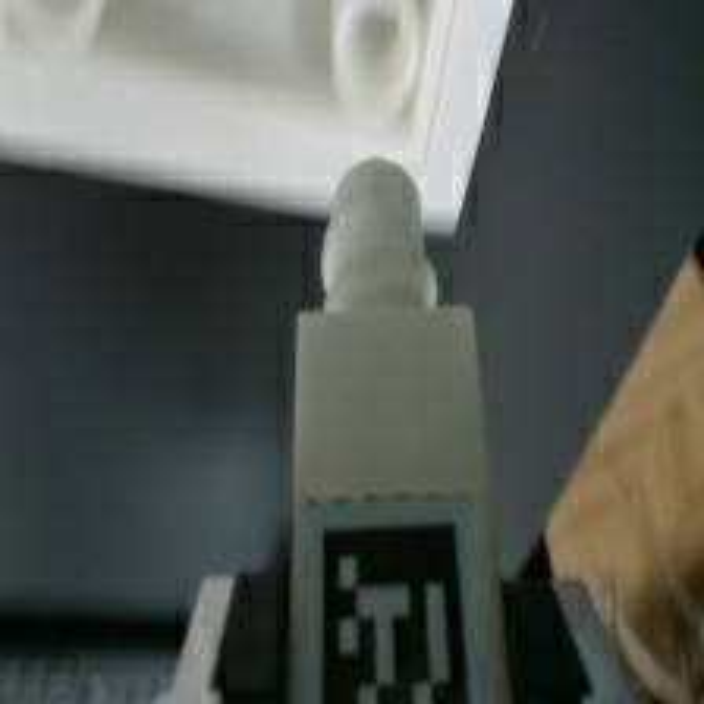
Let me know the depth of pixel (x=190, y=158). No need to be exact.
9 inches

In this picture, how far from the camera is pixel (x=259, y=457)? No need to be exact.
14 inches

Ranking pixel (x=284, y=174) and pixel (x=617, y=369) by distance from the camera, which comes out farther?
pixel (x=617, y=369)

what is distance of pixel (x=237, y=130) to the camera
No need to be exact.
9 inches

